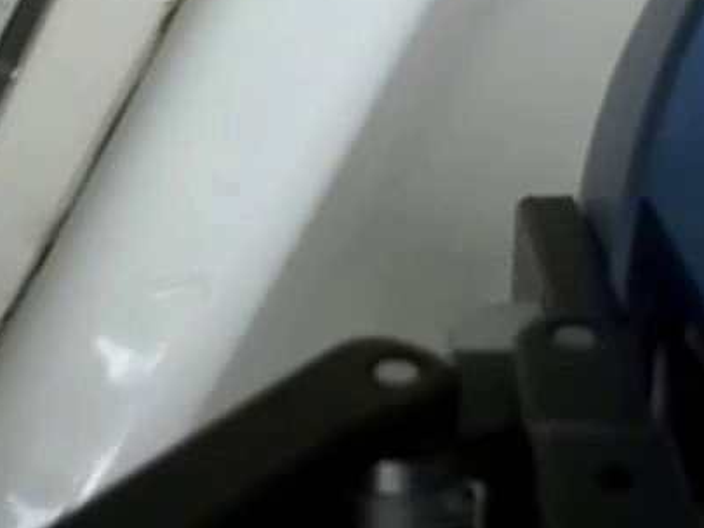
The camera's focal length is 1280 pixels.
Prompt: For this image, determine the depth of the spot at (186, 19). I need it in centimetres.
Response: The depth of the spot at (186, 19) is 26.2 centimetres.

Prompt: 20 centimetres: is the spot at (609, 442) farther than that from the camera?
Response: no

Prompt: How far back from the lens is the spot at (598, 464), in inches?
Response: Looking through the camera, the spot at (598, 464) is about 4.0 inches away.

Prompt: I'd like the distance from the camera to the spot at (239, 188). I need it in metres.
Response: The distance between the lens and the spot at (239, 188) is 0.267 metres.

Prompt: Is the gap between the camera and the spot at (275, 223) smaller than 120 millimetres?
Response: no

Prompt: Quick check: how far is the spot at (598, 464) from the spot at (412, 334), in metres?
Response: The distance from the spot at (598, 464) to the spot at (412, 334) is 0.342 metres.

